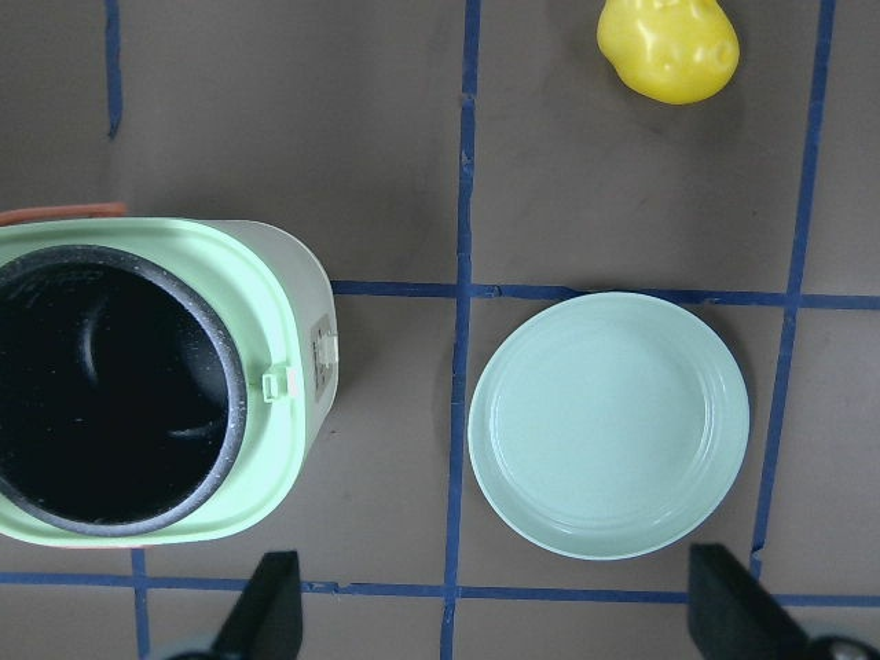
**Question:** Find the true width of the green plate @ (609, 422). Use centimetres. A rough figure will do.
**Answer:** 21

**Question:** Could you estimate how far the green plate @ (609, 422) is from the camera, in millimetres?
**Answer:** 475

